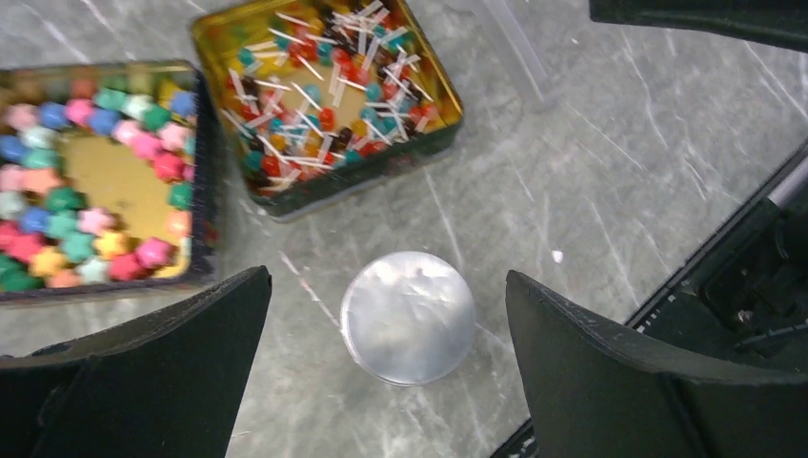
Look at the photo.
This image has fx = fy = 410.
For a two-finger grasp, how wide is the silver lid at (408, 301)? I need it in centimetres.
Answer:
8.3
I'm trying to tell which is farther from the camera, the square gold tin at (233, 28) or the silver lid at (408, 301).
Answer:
square gold tin
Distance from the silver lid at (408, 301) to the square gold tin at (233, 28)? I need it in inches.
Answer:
10.9
